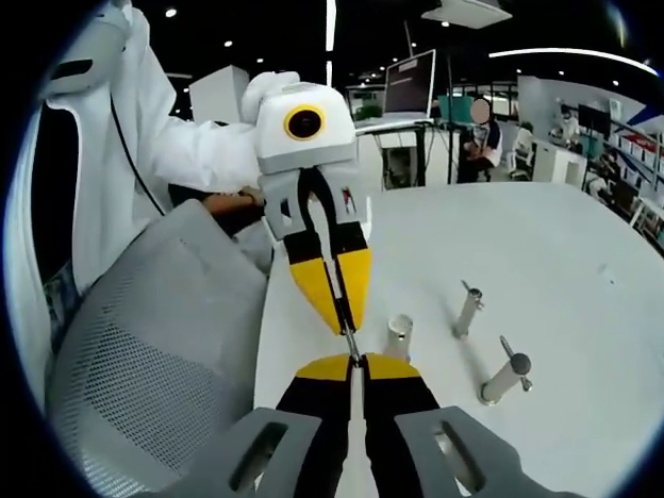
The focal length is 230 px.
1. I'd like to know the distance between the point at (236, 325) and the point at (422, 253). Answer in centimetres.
28.7 centimetres.
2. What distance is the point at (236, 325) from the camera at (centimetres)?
26.0 centimetres.
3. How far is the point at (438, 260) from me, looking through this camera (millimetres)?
310 millimetres.
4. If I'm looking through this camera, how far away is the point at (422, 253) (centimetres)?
32.9 centimetres.
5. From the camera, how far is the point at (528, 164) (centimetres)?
224.5 centimetres.
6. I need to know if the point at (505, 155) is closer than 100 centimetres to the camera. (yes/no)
No.
